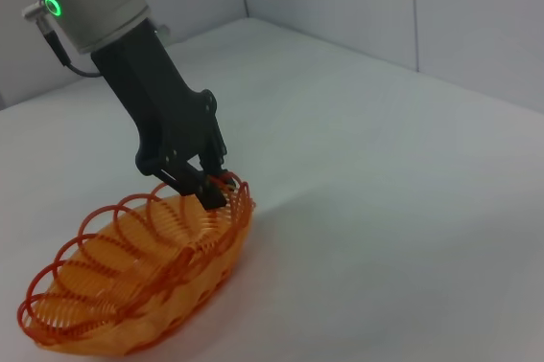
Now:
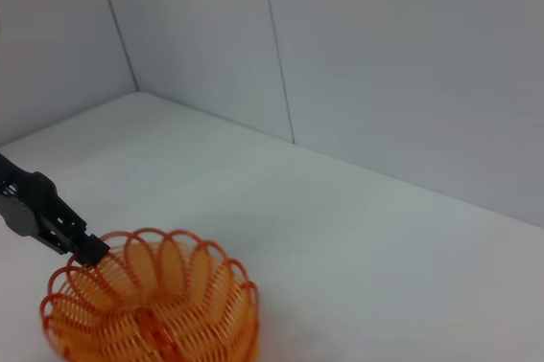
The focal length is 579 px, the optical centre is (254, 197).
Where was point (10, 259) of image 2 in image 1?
[129, 169]
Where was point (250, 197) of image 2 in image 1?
[370, 124]
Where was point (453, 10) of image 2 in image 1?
out of view
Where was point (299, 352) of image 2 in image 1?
[428, 278]
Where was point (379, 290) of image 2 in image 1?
[518, 224]
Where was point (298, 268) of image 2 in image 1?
[425, 196]
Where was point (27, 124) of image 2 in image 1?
hidden
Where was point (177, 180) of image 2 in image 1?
[291, 105]
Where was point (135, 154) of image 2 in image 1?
[248, 78]
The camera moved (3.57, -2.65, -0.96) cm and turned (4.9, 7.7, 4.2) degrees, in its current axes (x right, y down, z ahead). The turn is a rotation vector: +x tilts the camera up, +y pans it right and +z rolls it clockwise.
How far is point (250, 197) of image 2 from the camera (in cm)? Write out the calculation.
Same point in image 1: (370, 124)
Lens distortion: small
With the camera's turn undone = (370, 124) rotated by (-4.9, -7.7, -4.2) degrees = (286, 169)
Shift in x = 286 - 250 = 36 px
Pixels from centre = 286 - 254 = 32 px
Depth = (focal length * move right - pixels from centre * move ahead) / shift = (579 * 3.57 - 32 * (-0.96)) / 36 = (2067.03 - (-30.72)) / 36 = 2097.75 / 36 = 58.3 cm
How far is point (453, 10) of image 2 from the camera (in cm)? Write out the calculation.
Same point in image 1: out of view, so can't triangulate
Estimated depth ~ 42.4 cm
